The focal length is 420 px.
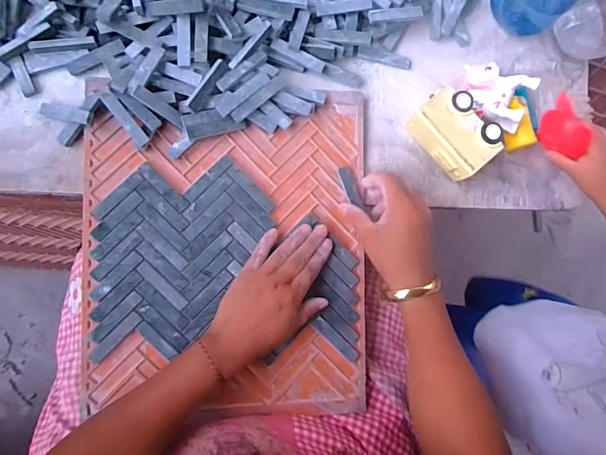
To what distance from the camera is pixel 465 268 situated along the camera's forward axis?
1.01m

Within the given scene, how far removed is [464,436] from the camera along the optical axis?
38.7cm

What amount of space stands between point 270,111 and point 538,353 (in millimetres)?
391

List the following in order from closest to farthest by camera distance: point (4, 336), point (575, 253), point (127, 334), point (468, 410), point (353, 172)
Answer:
point (468, 410), point (127, 334), point (353, 172), point (4, 336), point (575, 253)

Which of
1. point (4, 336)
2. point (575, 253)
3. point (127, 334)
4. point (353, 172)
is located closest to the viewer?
point (127, 334)

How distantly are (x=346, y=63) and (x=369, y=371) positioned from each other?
0.37 meters

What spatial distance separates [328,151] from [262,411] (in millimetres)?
298

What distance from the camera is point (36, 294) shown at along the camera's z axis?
82.9cm

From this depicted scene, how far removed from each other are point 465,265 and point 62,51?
0.90 metres

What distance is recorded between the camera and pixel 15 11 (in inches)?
17.36

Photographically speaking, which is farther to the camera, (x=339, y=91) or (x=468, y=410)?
(x=339, y=91)

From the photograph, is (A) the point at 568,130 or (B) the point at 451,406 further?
(A) the point at 568,130

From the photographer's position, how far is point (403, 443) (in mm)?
467

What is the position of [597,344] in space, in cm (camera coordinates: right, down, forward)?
(29.4, 11.7, 41.7)

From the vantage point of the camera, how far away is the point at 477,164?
17.84 inches

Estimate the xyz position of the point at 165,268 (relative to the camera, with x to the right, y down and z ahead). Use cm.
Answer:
(-14.7, 4.4, 44.7)

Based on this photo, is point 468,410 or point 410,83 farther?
point 410,83

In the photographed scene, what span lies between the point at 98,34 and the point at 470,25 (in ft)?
1.45

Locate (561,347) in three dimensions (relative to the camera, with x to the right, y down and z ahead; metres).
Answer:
(0.269, 0.125, 0.436)

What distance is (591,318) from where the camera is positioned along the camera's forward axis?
0.46m

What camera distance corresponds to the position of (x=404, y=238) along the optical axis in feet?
1.35

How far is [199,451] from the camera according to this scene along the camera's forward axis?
1.271 feet

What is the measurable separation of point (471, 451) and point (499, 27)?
492 millimetres
